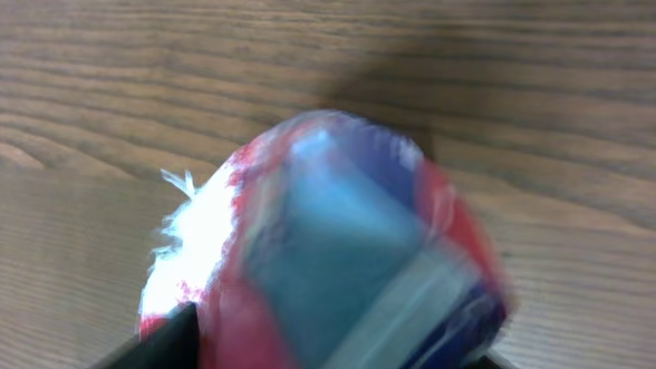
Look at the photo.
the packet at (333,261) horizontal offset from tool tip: right by 0.9cm
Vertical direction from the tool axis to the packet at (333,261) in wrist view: up
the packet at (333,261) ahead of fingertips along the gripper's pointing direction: 0.6cm
